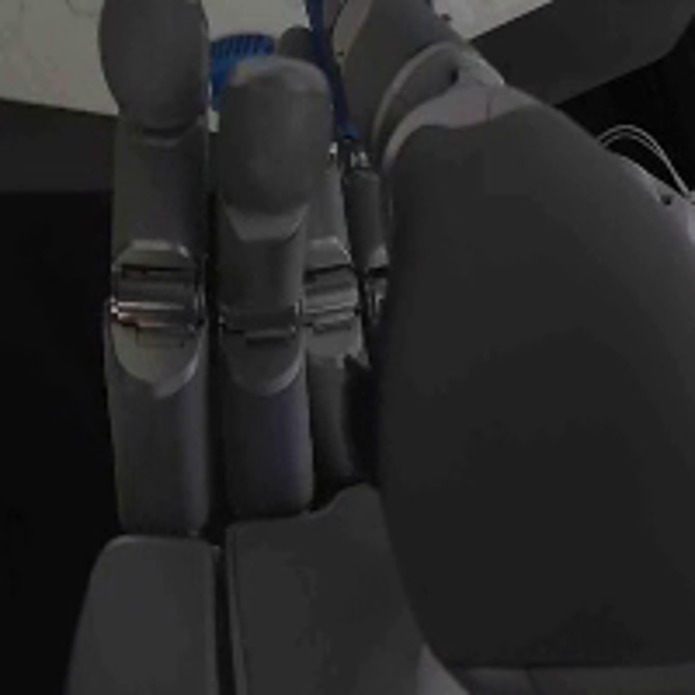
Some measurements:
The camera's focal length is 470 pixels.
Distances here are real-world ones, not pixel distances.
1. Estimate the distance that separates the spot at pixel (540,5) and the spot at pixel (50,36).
31.6 cm
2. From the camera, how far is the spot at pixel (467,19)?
27.0 cm
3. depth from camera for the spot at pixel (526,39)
35.2 cm
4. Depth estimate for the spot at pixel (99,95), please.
22.8 cm
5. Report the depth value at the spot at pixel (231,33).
21.9 cm
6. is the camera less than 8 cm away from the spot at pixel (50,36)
Nope
